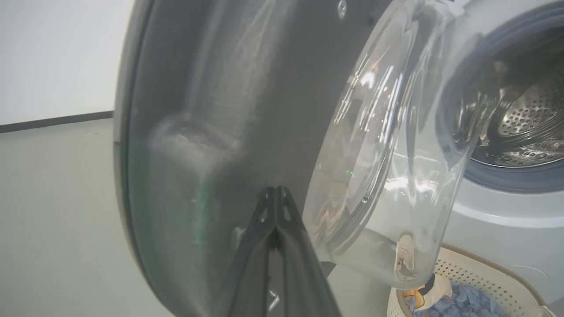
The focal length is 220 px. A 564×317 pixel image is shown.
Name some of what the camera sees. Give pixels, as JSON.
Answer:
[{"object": "dark skirting", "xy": [53, 121]}]

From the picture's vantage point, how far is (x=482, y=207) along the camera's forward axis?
46.7 cm

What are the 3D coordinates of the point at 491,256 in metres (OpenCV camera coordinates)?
(0.507, 0.213, 0.506)

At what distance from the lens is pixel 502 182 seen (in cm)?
43.2

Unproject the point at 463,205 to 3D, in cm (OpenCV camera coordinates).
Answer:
(41.1, 8.2, 48.2)

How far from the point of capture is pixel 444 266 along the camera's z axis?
1.745 ft

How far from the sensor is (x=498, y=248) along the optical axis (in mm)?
487

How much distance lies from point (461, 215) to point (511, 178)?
12.3 cm

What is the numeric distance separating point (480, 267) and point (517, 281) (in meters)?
0.07

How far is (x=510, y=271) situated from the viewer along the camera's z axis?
0.46 m

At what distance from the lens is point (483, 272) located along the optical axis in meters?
0.49

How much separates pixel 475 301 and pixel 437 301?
0.343 ft

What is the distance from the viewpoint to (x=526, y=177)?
411 mm

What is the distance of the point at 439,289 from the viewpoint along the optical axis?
47.9cm

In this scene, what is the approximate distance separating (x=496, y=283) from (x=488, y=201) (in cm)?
20.7
